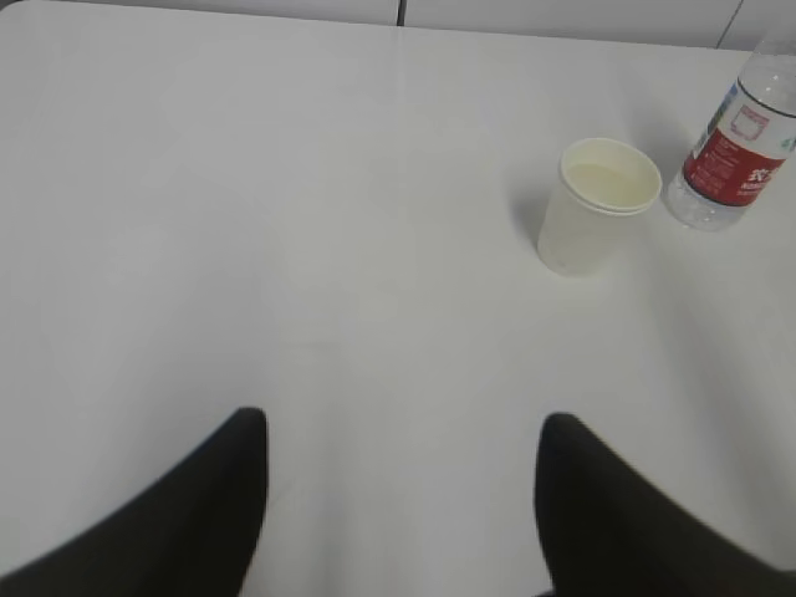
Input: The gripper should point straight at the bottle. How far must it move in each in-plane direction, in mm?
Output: Right by 237 mm, then up by 9 mm.
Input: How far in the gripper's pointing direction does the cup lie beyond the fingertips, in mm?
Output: 308 mm.
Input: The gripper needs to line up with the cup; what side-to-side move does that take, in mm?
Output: Right by 138 mm.
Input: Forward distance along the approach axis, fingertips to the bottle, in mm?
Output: 333 mm.
